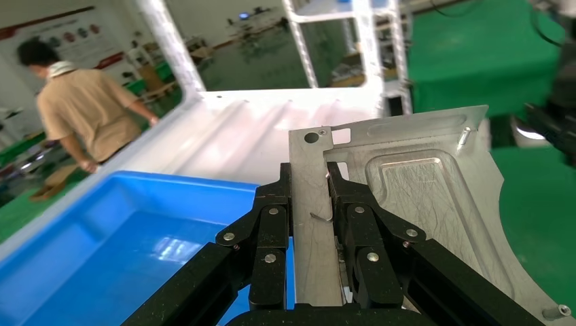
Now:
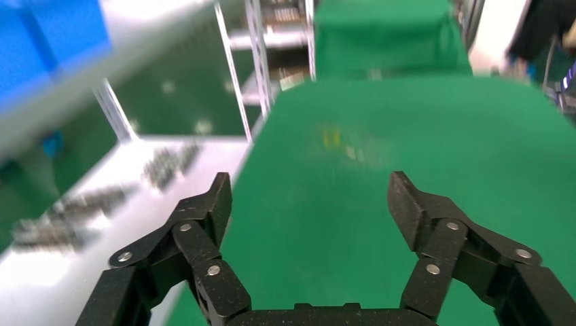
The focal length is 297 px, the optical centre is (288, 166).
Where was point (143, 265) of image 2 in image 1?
on the gripper
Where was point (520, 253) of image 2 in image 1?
on the gripper
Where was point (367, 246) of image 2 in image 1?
out of view
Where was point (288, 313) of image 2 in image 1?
on the gripper
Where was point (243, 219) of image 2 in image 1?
out of view
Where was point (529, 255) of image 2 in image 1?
on the gripper
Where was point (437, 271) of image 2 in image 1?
on the gripper
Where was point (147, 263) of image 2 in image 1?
on the gripper
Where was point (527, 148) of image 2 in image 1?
out of view
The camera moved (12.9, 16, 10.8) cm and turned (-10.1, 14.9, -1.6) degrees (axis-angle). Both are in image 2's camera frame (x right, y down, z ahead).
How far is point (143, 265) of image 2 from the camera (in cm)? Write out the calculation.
Match in image 1: it moves with the camera, so can't triangulate
Depth by eye ≈ 9.8 cm
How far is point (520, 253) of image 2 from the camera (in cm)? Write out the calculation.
Match in image 1: it moves with the camera, so can't triangulate
Depth by eye ≈ 9.7 cm
